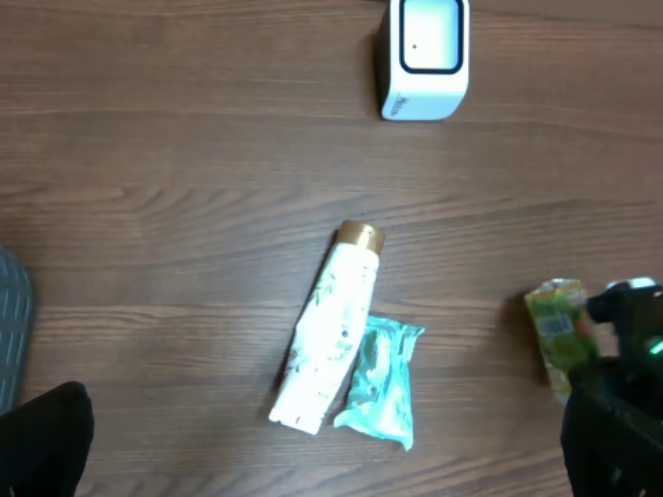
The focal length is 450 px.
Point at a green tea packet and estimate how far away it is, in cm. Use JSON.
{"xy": [377, 414], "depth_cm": 42.5}
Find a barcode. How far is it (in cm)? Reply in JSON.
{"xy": [555, 325], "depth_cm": 43.2}
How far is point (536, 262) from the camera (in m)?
0.522
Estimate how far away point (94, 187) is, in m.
0.462
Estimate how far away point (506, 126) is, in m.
0.553
